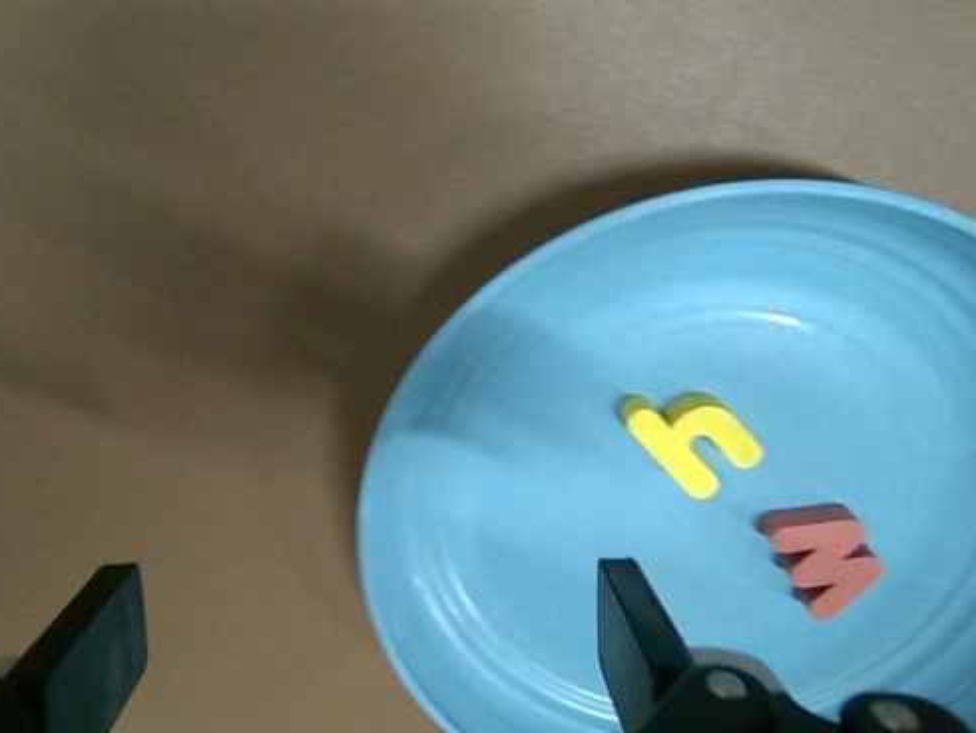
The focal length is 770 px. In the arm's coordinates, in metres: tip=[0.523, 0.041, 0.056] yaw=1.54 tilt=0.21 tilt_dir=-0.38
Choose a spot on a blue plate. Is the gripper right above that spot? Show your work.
Blue plate: at (871, 327)
Where the gripper would land: (389, 478)
Offset right in the picture ≈ 0.124 m
Offset up in the picture ≈ 0.036 m
Picture right, in the arm's axes = (cos(yaw), sin(yaw)) = (cos(1.54), sin(1.54)) = (0.031, 1.000)
Picture up, in the arm's axes = (-sin(yaw), cos(yaw)) = (-1.000, 0.031)
Move = offset right × picture right + offset up × picture up = 0.124 × (0.031, 1.000) + 0.036 × (-1.000, 0.031) = (-0.032, 0.125) m
New position = tip + move = (0.523, 0.041) + (-0.032, 0.125) = (0.491, 0.166) m
Distance to move = √((-0.032)² + 0.125²) = 0.129 m
Lined up (within 0.02 m)? 0.129 ≥ 0.02, so no
